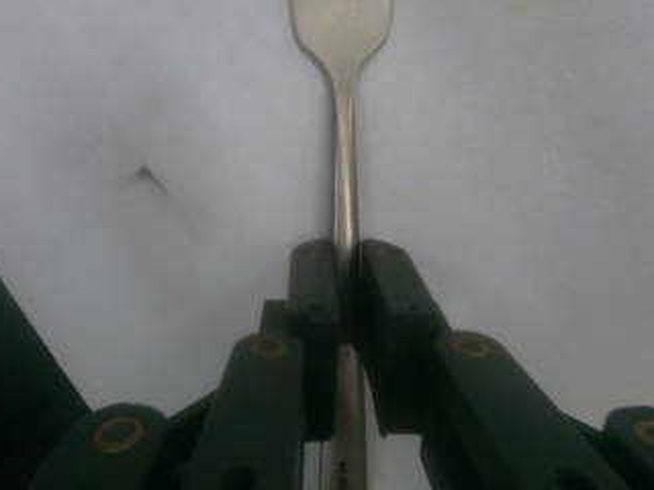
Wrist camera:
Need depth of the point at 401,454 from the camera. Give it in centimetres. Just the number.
10.3

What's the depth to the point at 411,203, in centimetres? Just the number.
11.1

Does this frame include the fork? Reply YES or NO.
YES

